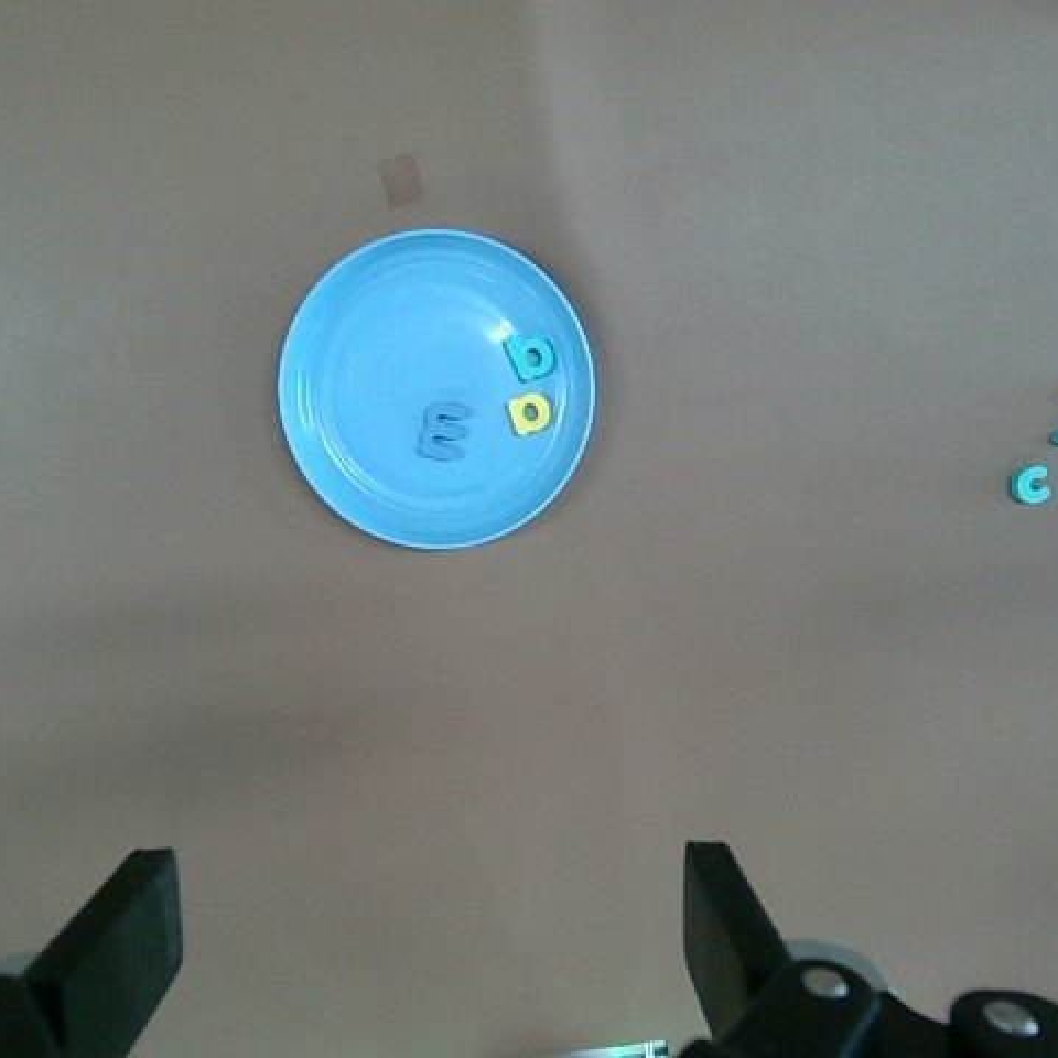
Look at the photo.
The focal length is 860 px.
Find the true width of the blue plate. Around 196 mm.
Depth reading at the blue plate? Around 552 mm.
